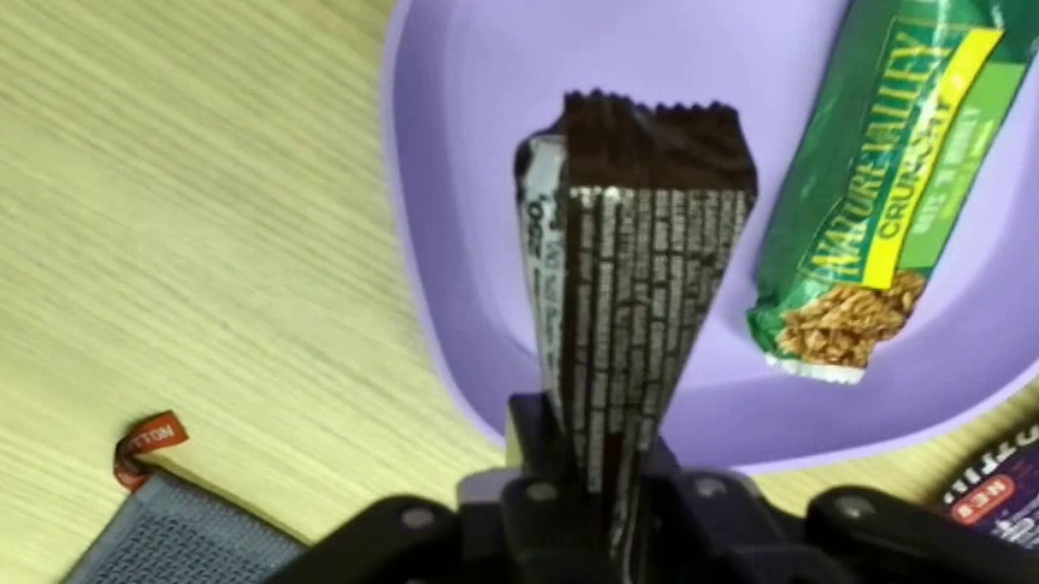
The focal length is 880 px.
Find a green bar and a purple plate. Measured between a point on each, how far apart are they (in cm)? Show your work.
Green bar: at (913, 165), depth ≈ 21.4 cm
Purple plate: at (553, 31), depth ≈ 23.2 cm
Gap across the image ≈ 9.4 cm
Depth gap = 23.2 - 21.4 = 1.8 cm
Distance = sqrt(gap across the image^2 + depth gap^2) = sqrt(9.4^2 + 1.8^2) = 9.6 cm
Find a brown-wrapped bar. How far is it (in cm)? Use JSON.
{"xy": [642, 283], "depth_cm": 12.5}
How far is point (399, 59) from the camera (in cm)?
22.4
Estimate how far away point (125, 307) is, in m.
0.28
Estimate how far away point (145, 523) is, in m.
0.33
